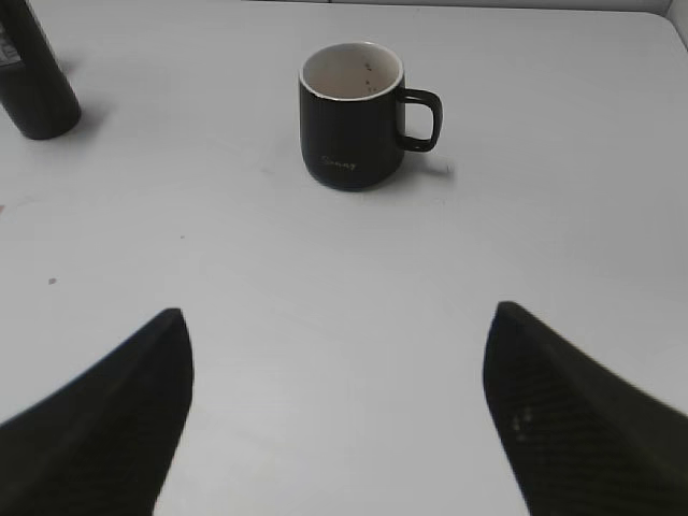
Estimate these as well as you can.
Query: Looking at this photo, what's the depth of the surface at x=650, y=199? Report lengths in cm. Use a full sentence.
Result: The surface at x=650, y=199 lies at roughly 43 cm from the camera.
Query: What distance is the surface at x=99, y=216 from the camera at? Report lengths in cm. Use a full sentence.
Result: The surface at x=99, y=216 appears at a camera distance of 43 cm.
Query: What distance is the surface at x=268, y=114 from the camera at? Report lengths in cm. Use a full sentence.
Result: From the lens, the surface at x=268, y=114 is about 50 cm away.
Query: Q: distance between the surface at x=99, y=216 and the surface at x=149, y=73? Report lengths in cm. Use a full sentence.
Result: The direct distance between the surface at x=99, y=216 and the surface at x=149, y=73 works out to 19 cm.
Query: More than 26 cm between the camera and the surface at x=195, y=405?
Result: yes
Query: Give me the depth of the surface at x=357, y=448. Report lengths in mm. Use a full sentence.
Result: The surface at x=357, y=448 lies at roughly 313 mm from the camera.
